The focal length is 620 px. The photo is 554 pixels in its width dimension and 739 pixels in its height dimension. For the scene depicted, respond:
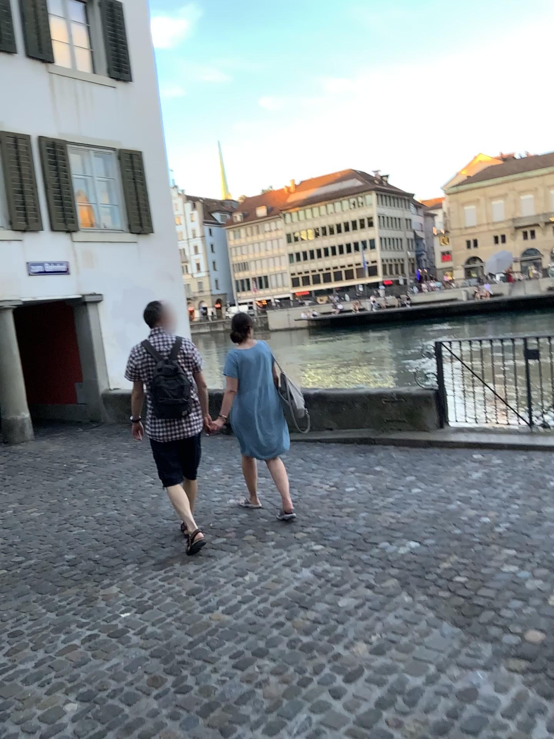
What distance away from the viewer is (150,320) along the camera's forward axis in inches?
164

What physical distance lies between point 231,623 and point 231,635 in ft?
0.39

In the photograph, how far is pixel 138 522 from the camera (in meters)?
4.80

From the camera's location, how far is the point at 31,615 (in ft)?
11.0

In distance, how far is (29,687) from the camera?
265cm

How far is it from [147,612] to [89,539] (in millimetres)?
1382

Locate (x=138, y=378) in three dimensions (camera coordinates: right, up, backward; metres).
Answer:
(-0.92, -0.11, -4.12)

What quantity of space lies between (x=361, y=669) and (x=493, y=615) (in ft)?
2.48

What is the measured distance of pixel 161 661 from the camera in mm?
2768

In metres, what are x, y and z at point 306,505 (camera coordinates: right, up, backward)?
(0.24, -1.14, -4.89)

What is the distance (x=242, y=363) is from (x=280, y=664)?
2.41 m

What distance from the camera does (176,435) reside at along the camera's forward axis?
13.6 ft

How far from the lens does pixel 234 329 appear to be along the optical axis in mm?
4715

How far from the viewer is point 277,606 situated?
3201 mm

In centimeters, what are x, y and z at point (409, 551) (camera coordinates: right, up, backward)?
(81, -115, -374)

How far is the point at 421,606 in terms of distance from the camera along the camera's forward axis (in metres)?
3.03

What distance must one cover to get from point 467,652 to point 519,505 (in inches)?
81.9
